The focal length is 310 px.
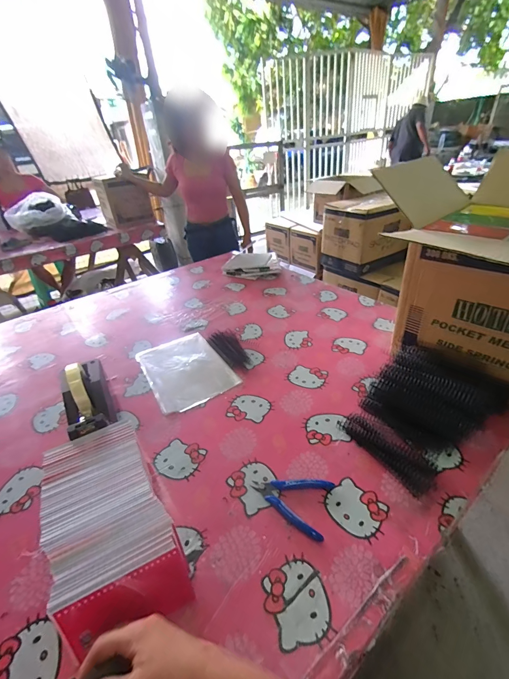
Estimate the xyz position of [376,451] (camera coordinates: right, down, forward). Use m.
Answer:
(0.205, 0.190, 0.523)

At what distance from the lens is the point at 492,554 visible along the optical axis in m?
1.108

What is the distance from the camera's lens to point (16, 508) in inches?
19.34

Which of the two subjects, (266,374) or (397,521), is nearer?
(397,521)

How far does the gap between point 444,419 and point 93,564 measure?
24.77 inches

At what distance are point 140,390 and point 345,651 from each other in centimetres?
55.2

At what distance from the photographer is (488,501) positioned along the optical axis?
1272mm

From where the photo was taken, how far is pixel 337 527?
1.419ft

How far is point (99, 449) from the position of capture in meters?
0.478

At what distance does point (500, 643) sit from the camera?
2.980 feet

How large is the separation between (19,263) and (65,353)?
4.140 ft

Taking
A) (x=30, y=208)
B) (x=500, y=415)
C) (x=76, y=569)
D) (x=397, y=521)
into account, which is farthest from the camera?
(x=30, y=208)

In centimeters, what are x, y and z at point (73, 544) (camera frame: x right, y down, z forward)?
(-21.6, 24.4, 37.0)

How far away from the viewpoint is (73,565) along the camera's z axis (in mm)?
351

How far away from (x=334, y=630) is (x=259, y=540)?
0.409ft

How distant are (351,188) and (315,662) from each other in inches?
90.46

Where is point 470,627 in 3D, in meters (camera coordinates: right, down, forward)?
(0.661, 0.880, 0.948)

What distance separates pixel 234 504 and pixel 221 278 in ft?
2.880

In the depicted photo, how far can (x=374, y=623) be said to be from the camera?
34.9cm

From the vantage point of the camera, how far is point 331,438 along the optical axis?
0.554 m

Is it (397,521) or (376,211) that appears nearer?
(397,521)

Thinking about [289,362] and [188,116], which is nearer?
[289,362]

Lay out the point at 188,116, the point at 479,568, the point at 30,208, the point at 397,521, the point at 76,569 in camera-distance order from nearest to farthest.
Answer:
the point at 76,569 → the point at 397,521 → the point at 479,568 → the point at 188,116 → the point at 30,208
